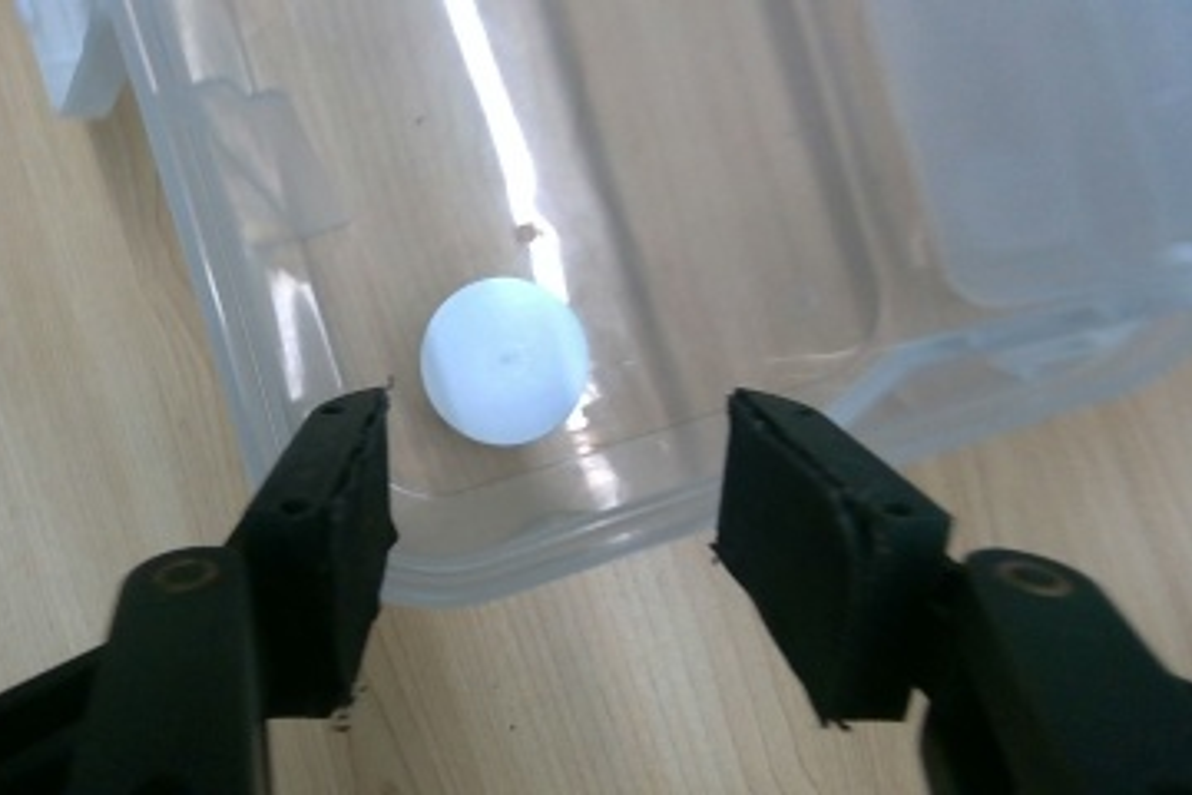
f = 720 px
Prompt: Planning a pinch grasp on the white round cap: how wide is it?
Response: 0.04 m.

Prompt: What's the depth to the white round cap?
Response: 0.17 m.

